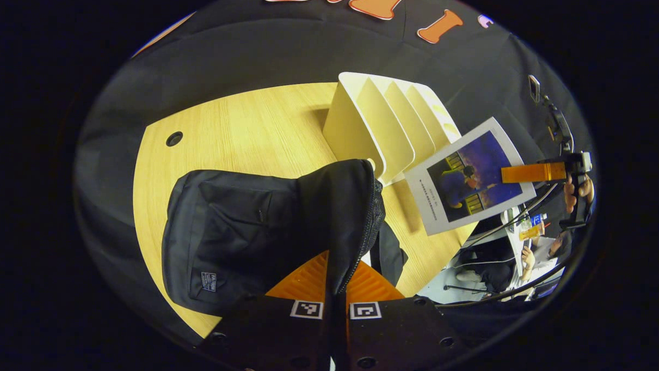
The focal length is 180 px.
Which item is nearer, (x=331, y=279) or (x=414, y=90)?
(x=331, y=279)

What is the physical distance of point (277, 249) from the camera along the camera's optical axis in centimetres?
25.2

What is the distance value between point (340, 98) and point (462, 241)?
59.1 centimetres

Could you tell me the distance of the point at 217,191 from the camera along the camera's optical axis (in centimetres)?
23.5

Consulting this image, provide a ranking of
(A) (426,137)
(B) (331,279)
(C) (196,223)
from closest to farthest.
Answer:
(B) (331,279)
(C) (196,223)
(A) (426,137)

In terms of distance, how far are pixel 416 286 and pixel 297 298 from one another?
40.5 centimetres

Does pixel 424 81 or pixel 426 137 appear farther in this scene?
pixel 424 81

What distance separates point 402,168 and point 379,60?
0.527 m

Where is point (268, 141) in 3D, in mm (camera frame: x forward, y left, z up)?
(392, 149, 120)

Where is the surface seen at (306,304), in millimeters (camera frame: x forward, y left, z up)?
(62, 11, -62)

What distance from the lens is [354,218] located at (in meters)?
0.116

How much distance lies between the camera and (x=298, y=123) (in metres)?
0.440

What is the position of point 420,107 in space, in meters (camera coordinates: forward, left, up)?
(0.386, -0.247, 0.245)

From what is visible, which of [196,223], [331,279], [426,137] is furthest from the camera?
[426,137]

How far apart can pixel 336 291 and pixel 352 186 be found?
0.275ft

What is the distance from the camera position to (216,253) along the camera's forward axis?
0.216m

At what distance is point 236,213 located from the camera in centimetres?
24.7

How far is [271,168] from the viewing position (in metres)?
0.364

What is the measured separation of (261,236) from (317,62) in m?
0.569

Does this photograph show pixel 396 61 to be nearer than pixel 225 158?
No

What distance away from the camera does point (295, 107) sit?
0.464m

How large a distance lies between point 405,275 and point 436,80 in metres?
0.864

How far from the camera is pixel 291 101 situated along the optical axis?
471 millimetres
